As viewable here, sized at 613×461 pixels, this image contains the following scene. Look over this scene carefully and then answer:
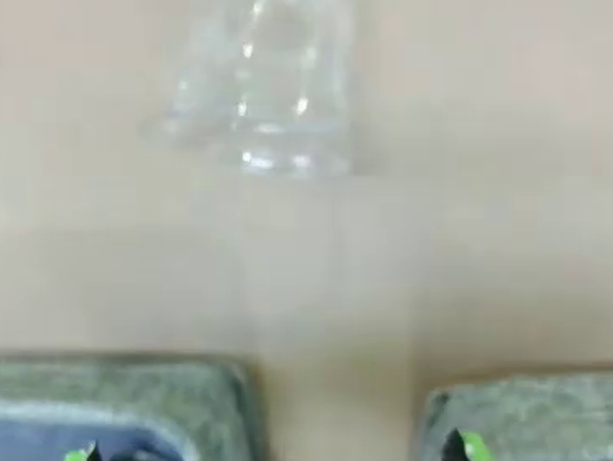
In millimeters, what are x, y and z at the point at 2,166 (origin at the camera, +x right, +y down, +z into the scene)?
(-173, -40, 323)

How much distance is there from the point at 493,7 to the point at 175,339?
229 millimetres

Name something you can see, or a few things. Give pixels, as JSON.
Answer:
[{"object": "clear plastic cup", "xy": [268, 49]}]

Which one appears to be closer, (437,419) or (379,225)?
(437,419)

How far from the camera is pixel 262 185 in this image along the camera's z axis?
0.974ft

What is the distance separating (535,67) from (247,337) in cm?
19.3

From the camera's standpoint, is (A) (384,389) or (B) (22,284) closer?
(A) (384,389)

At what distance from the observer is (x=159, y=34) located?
0.997 ft

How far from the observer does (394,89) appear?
0.933 ft

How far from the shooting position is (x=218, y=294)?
30.2cm

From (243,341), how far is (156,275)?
56 millimetres

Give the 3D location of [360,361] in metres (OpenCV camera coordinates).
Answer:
(0.027, 0.062, 0.290)

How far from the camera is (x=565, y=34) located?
269 mm

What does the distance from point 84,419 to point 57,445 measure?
0.378 ft

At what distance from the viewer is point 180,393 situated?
0.847ft

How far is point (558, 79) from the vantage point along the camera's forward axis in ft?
0.887

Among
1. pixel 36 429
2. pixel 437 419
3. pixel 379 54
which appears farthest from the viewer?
pixel 36 429

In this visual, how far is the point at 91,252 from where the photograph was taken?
12.37 inches
